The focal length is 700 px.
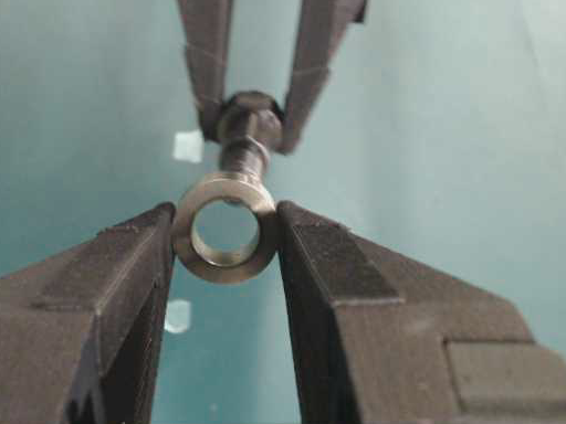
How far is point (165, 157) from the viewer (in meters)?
0.280

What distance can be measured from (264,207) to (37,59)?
0.587ft

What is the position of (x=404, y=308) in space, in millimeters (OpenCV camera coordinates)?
(14, 11, 83)

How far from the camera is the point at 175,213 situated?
0.159 metres

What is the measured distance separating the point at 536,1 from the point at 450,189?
166mm

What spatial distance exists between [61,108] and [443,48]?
194 millimetres

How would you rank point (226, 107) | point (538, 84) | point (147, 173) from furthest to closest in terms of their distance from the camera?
point (538, 84)
point (147, 173)
point (226, 107)

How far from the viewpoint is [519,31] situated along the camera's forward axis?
38.5cm

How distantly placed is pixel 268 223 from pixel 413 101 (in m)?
0.193

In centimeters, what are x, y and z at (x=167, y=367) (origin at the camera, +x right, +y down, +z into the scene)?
(-3.8, 5.1, 23.2)

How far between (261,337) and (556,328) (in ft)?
0.385

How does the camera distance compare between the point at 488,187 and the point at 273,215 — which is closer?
the point at 273,215

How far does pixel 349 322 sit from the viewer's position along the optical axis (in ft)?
0.264

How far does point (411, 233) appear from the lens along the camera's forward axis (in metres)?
0.287

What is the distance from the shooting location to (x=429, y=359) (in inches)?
2.96

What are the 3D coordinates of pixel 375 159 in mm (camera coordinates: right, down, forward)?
(40, -23, 306)

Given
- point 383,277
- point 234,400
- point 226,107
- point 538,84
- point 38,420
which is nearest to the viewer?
point 38,420

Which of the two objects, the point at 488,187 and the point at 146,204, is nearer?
the point at 146,204

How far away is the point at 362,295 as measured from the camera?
8.8 cm

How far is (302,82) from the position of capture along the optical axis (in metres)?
0.189

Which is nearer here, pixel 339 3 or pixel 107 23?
pixel 339 3

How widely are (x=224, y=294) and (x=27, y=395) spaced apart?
0.604 ft

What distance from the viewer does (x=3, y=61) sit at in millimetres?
288
